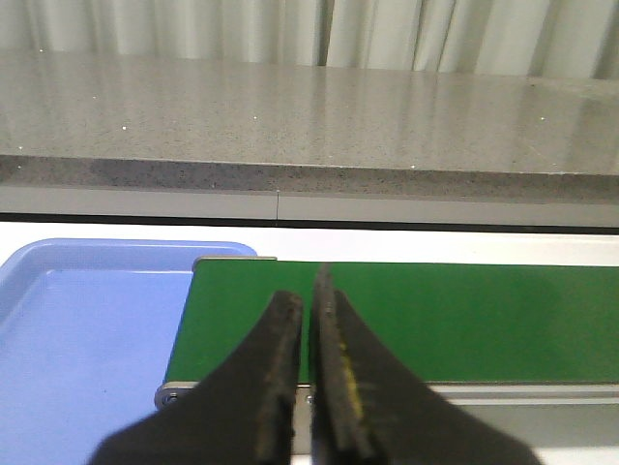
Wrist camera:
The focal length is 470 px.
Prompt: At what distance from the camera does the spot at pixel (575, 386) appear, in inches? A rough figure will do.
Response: 14

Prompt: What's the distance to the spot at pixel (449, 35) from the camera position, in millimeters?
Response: 1123

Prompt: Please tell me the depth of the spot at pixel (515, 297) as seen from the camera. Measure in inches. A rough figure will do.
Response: 17

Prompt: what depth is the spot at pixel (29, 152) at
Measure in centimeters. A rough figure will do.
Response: 59

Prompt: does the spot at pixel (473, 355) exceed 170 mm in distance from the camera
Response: yes

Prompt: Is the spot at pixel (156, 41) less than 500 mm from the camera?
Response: no

